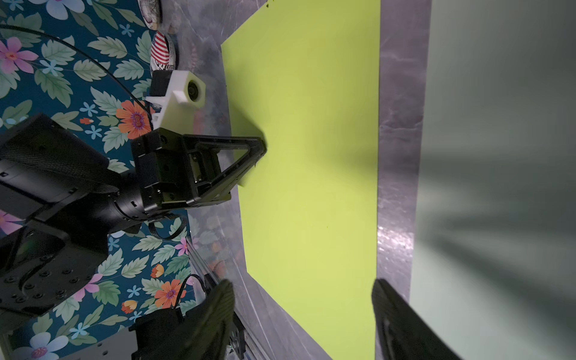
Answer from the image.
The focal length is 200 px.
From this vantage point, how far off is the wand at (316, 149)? Wand not visible
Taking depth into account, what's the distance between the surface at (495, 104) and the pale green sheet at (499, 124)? 0.8 cm
